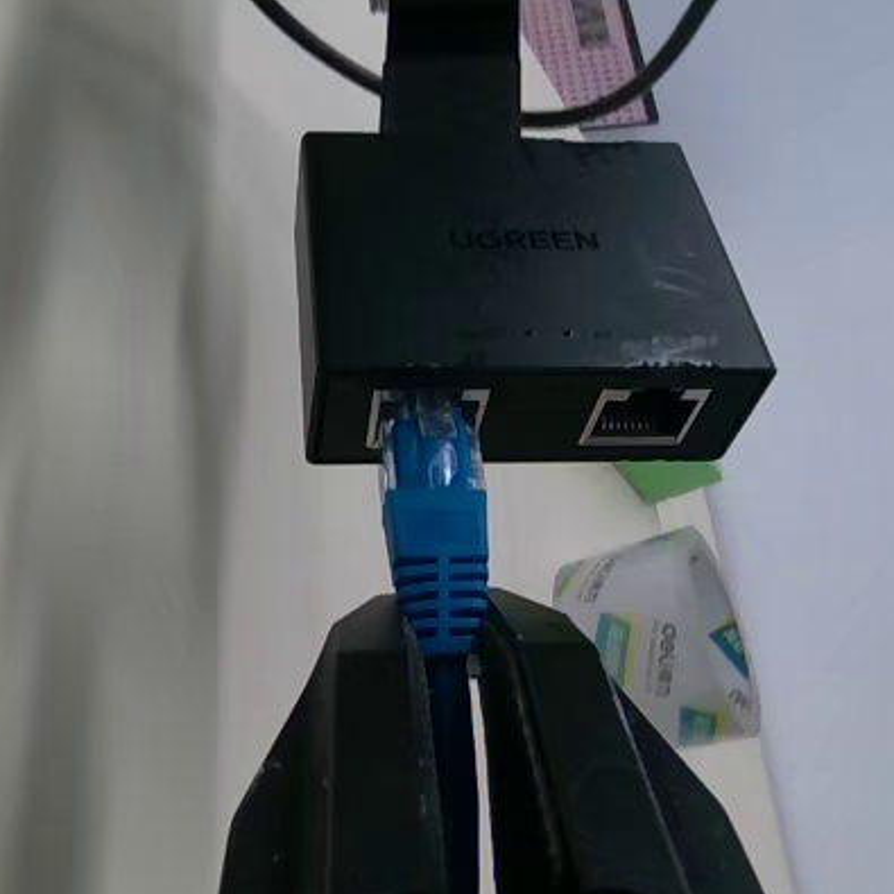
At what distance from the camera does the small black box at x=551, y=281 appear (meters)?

0.108 m

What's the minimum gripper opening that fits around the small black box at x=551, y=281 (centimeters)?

5.4 cm

